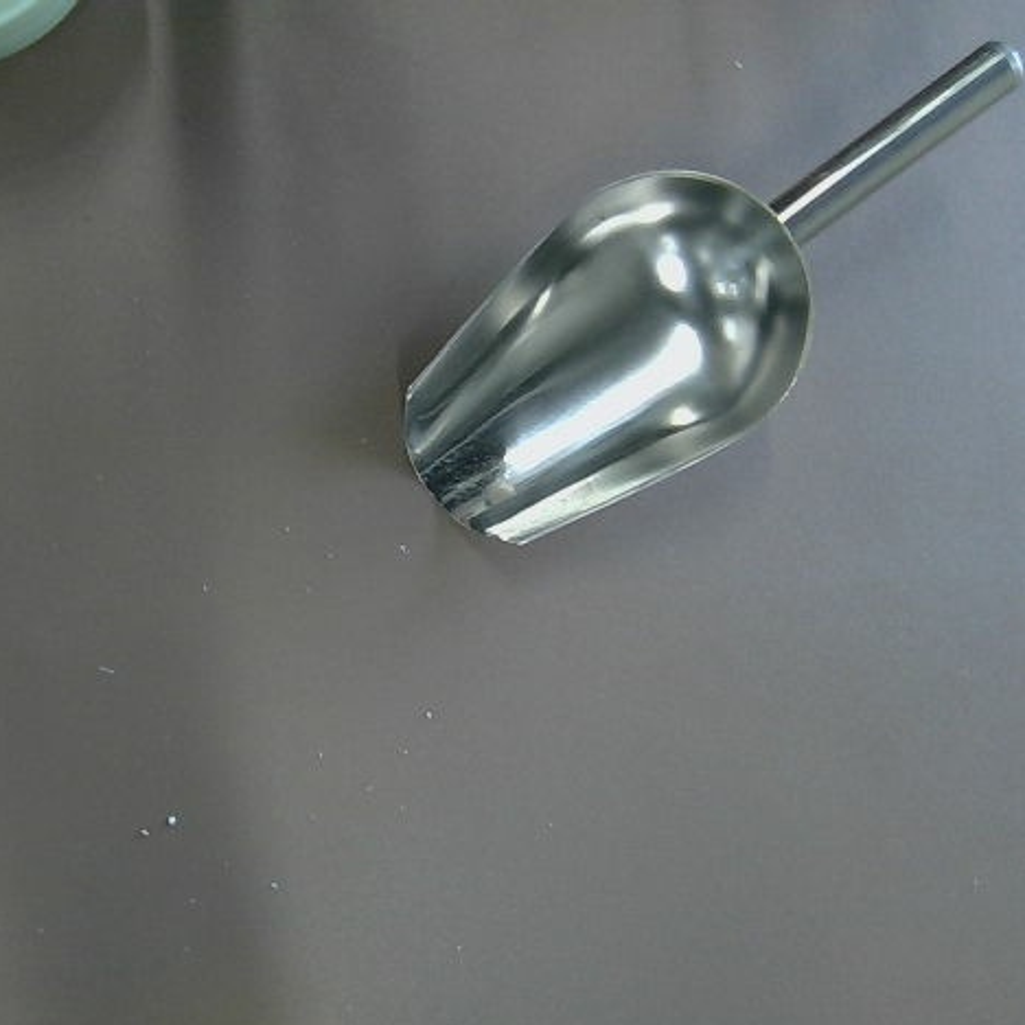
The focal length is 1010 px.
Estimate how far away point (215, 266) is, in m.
0.38
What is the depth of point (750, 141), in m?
0.39
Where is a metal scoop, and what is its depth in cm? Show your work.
Pixel: (647, 334)
Edges: (636, 178), (803, 359)
Apparent span = sqrt((803 - 636)**2 + (359 - 178)**2) = 246 px
Real span ~ 8.7 cm
Depth = focal length * real span / apparent span = 1010 * 8.7 / 246 = 35.7 cm
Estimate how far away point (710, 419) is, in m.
0.36
